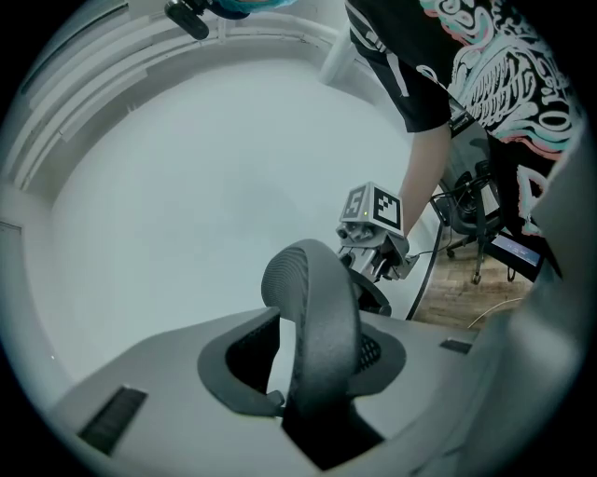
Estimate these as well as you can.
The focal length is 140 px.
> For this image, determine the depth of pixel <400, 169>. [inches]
Around 39.2 inches.
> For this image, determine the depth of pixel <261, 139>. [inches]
Around 26.1 inches.
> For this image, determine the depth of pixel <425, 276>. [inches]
Around 35.9 inches.
